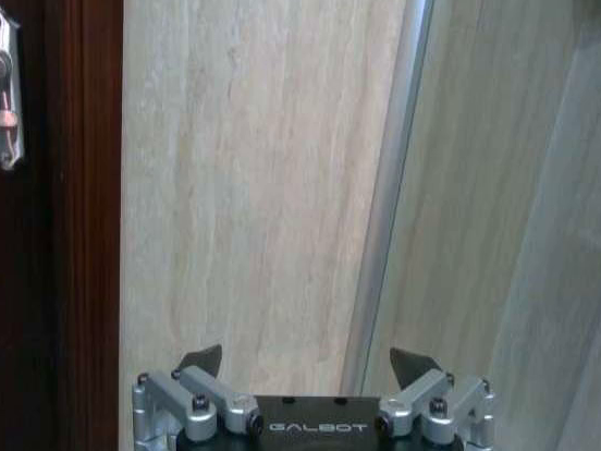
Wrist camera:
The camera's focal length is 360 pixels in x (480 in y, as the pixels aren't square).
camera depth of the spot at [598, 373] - 19.8 in
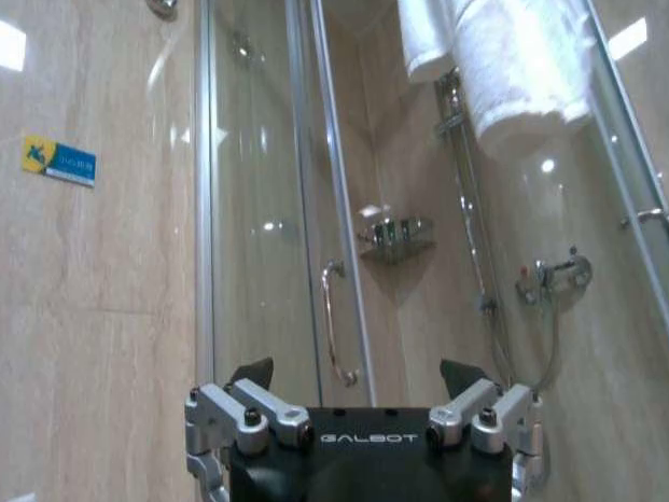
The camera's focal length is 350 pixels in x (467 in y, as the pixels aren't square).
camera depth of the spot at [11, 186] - 27.3 in
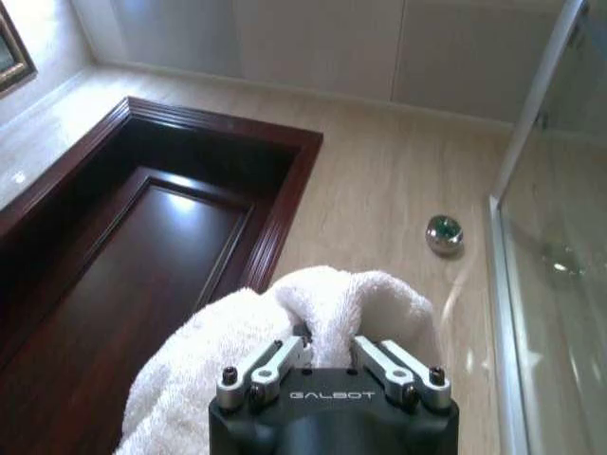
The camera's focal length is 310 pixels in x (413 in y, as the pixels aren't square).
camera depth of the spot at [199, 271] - 26.1 in
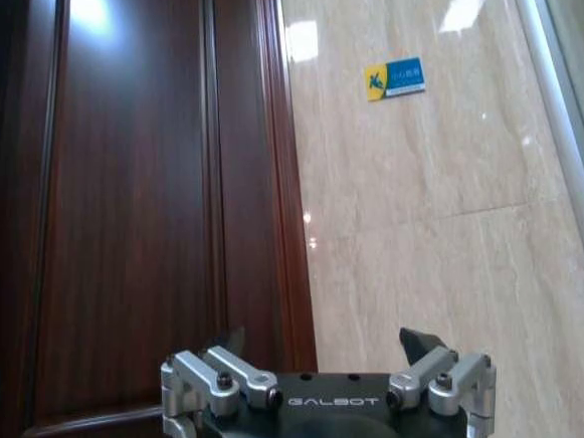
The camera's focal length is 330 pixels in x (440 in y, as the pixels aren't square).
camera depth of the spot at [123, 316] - 28.9 in
